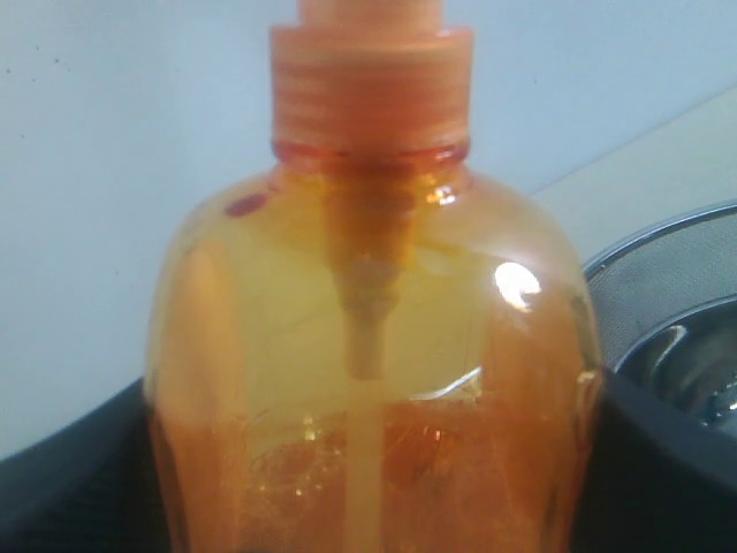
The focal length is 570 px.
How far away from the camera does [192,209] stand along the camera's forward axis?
45.2 cm

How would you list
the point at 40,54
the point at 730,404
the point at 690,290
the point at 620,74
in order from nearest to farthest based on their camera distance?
1. the point at 730,404
2. the point at 690,290
3. the point at 40,54
4. the point at 620,74

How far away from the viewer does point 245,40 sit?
41.4cm

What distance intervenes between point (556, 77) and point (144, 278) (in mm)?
391

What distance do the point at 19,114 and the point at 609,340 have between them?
393 millimetres

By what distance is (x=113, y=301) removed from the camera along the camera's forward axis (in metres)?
0.46

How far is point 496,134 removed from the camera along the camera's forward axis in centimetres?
50.7

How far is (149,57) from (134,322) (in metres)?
0.21

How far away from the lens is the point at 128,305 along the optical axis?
18.40 inches

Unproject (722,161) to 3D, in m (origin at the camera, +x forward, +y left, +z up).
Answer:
(0.484, -0.301, 0.075)

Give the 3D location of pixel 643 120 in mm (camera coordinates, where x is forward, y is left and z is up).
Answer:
(551, -267, 126)

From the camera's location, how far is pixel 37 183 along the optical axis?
16.15 inches

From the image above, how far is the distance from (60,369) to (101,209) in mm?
145

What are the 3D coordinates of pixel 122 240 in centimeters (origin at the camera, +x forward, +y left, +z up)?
(44.4, 19.0, 0.8)

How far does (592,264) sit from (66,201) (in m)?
0.36

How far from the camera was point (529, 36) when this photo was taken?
47.9 centimetres

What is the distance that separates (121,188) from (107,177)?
0.01 meters

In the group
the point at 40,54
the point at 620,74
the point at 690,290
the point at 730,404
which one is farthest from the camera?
the point at 620,74

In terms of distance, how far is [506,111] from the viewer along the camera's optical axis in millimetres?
501

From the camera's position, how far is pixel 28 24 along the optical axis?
1.214 feet

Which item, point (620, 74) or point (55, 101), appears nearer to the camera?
point (55, 101)

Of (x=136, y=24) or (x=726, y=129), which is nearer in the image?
(x=136, y=24)
